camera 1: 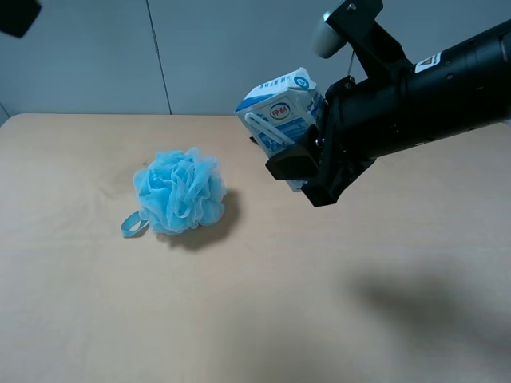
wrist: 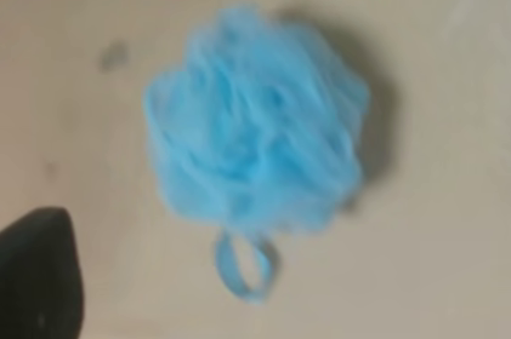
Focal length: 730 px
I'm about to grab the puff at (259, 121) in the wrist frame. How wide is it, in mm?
132 mm

